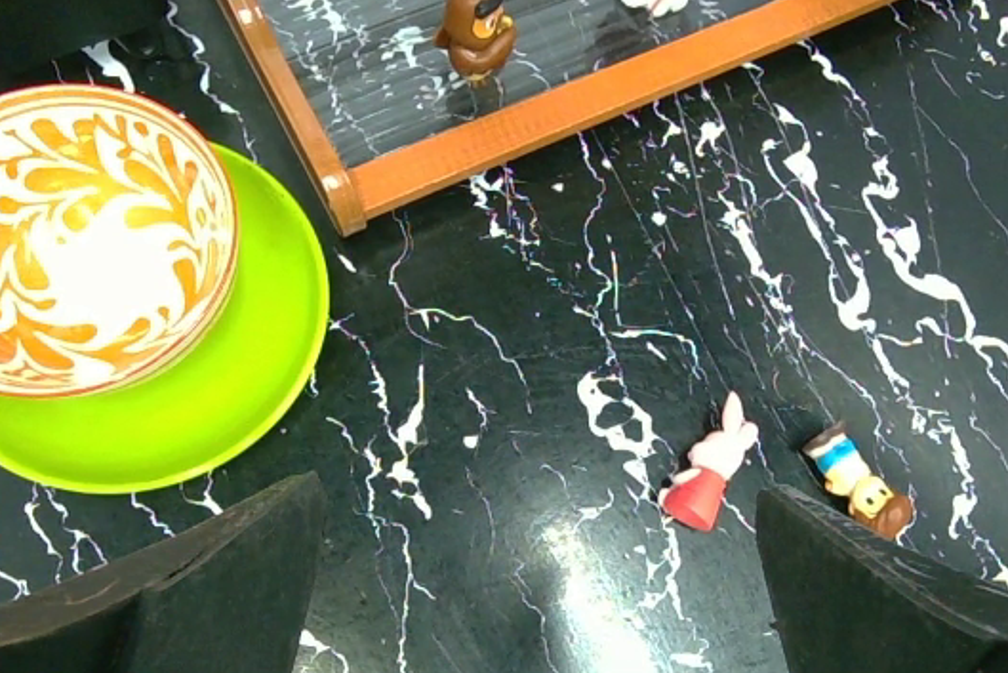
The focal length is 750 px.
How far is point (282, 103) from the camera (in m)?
0.292
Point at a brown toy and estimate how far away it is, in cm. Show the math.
Pixel: (477, 33)
Edge pixels: (444, 17), (515, 38)
Apparent size = √((515 − 444)² + (38 − 17)²) = 74 px
Real size ≈ 2.9 cm
Distance = focal length × real size / apparent size = 750 × 2.9 / 74 = 29.4 cm
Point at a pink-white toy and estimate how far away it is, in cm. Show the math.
Pixel: (692, 500)
Edge pixels: (680, 522), (740, 407)
Apparent size = √((740 − 680)² + (522 − 407)²) = 130 px
Real size ≈ 5.4 cm
Distance = focal length × real size / apparent size = 750 × 5.4 / 130 = 31.2 cm
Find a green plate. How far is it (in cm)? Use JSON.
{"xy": [155, 433], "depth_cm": 29.1}
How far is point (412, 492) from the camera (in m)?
0.302
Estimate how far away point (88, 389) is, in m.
0.239
